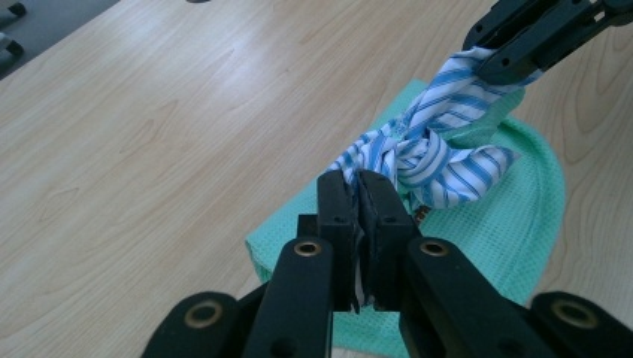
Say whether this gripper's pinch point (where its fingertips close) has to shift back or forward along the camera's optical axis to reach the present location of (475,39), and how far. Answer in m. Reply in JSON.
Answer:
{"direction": "forward", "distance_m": 0.020}

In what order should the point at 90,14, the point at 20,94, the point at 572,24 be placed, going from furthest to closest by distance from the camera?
the point at 90,14 > the point at 20,94 > the point at 572,24

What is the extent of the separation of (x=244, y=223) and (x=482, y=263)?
0.14m

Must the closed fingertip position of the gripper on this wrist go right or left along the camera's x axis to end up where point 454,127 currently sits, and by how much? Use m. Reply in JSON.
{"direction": "right", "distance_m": 0.051}

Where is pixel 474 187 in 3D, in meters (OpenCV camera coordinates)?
(0.069, 0.003, 0.142)

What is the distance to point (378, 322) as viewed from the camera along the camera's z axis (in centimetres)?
16.3

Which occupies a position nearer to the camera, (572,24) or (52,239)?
(572,24)

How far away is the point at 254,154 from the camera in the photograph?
9.09 inches

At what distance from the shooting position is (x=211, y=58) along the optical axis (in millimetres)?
293

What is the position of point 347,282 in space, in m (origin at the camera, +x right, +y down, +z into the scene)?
(0.007, 0.026, 0.080)

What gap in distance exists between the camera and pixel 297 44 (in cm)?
28.8

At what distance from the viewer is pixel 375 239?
79 millimetres

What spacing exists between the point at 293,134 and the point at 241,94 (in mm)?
64

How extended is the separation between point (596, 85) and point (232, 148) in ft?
0.85

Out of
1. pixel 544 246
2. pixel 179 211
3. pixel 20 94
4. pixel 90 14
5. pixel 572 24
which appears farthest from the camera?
pixel 90 14

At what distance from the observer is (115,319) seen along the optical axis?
18.3cm

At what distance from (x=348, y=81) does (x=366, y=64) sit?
2.3cm

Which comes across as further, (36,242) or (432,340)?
(36,242)

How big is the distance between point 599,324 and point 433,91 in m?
0.10

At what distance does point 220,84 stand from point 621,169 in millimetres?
285

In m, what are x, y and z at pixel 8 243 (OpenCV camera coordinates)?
(-0.209, 0.044, 0.218)

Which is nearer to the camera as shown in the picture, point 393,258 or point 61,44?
point 393,258

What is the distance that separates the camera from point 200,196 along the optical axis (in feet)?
0.72

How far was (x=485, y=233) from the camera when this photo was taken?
0.590ft

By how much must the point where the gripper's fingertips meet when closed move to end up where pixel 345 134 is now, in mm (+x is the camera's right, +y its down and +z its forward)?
(11, -39, 116)

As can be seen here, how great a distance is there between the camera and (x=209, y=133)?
247 millimetres

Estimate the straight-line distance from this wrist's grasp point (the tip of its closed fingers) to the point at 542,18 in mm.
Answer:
97
